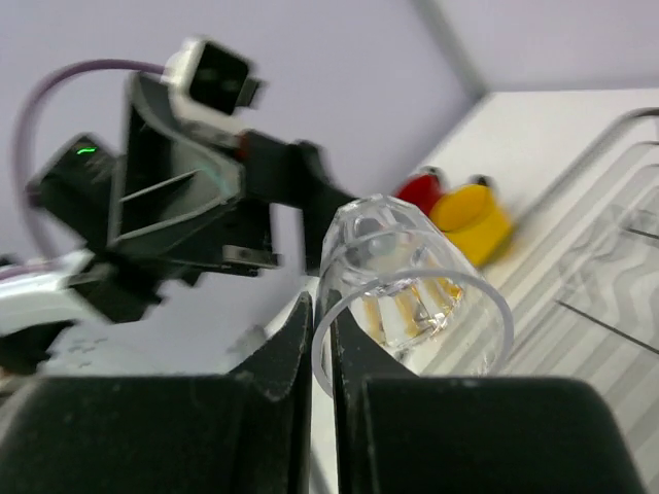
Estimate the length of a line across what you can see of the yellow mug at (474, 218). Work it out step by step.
Physical size ≈ 10.4 cm
Opposite edges: (449, 193), (501, 246)
Apparent size = √((501 - 449)² + (246 - 193)²) = 74 px
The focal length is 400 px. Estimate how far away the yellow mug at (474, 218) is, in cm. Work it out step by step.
Distance from the camera = focal length × physical size / apparent size = 400 × 10.4 / 74 = 56.2 cm
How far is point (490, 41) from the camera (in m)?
0.750
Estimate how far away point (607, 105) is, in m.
0.591
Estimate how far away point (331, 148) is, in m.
0.838
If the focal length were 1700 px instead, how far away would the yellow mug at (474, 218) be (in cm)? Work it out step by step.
Distance from the camera = focal length × physical size / apparent size = 1700 × 10.4 / 74 = 238.9 cm
